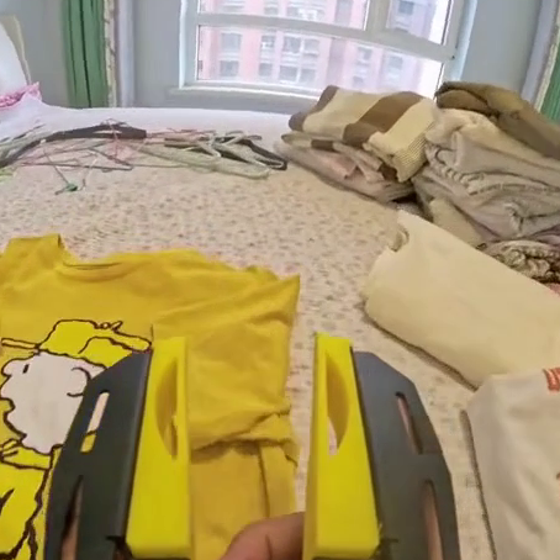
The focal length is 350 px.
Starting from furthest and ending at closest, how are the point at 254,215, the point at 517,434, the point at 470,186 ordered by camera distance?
the point at 254,215
the point at 470,186
the point at 517,434

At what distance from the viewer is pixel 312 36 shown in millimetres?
2218

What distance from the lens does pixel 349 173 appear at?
823mm

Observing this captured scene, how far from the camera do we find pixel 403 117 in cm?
78.8

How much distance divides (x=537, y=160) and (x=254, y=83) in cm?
236.9

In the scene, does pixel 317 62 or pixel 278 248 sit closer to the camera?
pixel 278 248

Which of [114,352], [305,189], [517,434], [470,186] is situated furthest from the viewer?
[305,189]

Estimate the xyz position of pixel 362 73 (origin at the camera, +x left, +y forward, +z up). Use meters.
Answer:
(-0.622, 2.380, 1.564)

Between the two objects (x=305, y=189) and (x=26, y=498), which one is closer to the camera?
(x=26, y=498)

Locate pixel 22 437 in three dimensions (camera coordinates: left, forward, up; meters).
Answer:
(0.245, 0.247, -0.139)

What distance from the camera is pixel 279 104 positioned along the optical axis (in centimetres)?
227.8

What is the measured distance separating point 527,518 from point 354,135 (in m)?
0.788

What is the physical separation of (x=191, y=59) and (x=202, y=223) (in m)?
2.273

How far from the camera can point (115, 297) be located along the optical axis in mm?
420

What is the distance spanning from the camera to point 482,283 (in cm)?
41.5

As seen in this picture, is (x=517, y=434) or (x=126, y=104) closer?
(x=517, y=434)

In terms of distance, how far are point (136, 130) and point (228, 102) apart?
1398 mm

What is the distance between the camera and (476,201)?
59.3 centimetres

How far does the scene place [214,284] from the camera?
0.445m

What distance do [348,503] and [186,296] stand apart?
1.297 ft

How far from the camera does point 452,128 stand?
582 mm

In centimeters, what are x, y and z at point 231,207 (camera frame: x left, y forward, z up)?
(9.8, 70.3, 14.9)

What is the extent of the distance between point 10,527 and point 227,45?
2.818 metres
